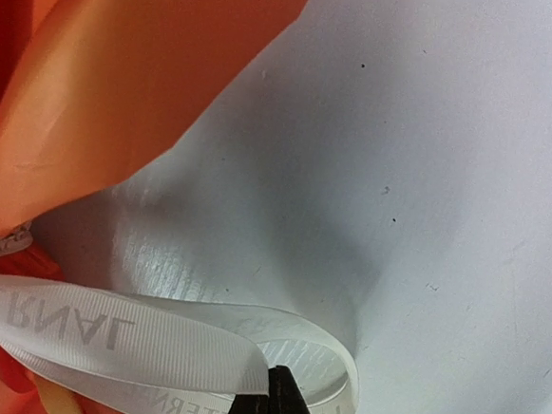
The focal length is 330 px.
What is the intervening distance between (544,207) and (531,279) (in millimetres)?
41

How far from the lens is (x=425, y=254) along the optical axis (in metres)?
0.131

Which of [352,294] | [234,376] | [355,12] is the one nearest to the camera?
[234,376]

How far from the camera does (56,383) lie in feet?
0.311

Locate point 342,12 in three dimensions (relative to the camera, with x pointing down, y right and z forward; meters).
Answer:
(-0.074, 0.026, 0.109)

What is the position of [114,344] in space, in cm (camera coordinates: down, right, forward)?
(3.7, -4.3, 7.5)

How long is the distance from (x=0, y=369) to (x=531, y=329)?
0.876 feet

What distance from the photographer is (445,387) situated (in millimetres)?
151

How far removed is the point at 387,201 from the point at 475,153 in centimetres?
4.8

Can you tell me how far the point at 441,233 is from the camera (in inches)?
5.12

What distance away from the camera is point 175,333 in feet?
0.262

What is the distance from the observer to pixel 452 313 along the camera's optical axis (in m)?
0.140

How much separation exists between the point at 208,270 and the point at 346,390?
90mm

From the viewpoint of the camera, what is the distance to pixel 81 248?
12.0 cm

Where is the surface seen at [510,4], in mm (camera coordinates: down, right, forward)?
(-100, 115, 110)

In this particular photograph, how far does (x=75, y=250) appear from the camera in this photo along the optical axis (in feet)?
0.393

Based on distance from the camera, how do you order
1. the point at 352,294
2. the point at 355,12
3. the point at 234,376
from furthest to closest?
the point at 352,294 → the point at 355,12 → the point at 234,376

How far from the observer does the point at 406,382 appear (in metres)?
0.147

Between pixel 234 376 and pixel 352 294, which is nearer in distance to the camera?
pixel 234 376

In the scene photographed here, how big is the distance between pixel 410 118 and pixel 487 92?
1.72 inches

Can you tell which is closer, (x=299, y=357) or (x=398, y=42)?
(x=398, y=42)

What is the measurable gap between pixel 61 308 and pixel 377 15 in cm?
15.0

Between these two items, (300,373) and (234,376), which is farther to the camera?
(300,373)
